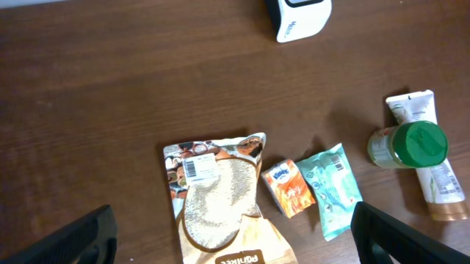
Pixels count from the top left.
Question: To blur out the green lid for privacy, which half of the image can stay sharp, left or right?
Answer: left

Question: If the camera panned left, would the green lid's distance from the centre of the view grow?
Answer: yes

